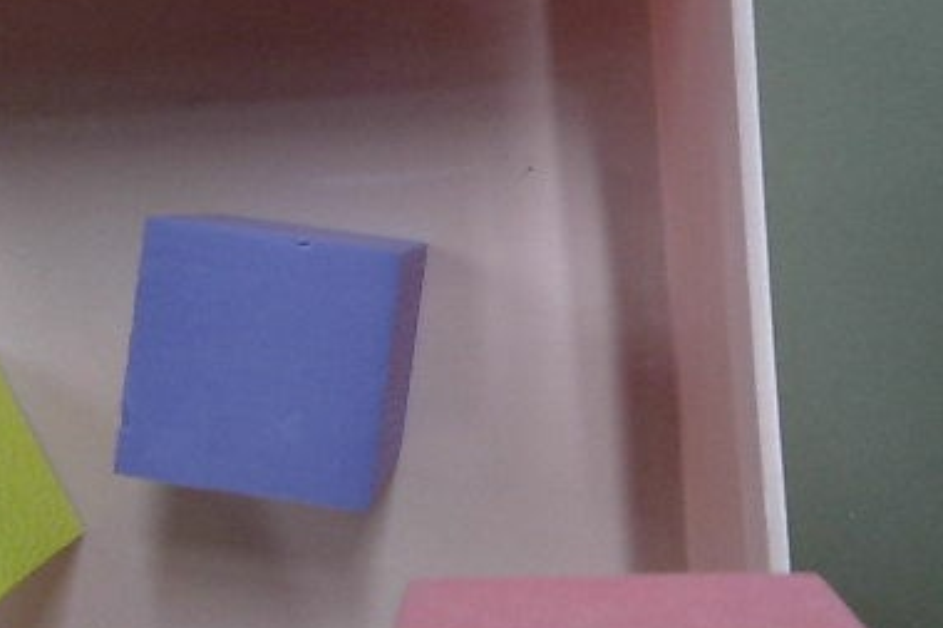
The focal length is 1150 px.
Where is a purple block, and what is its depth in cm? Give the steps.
Pixel: (271, 331)
Edge pixels: (252, 494), (287, 223)
Size in pixels = √((287 - 252)² + (494 - 223)²) = 273 px
Actual size ≈ 6.3 cm
Depth = focal length × actual size / size in pixels = 1150 × 6.3 / 273 = 26.5 cm
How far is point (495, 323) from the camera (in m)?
0.324
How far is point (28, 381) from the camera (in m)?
0.328
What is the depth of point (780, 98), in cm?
32.4
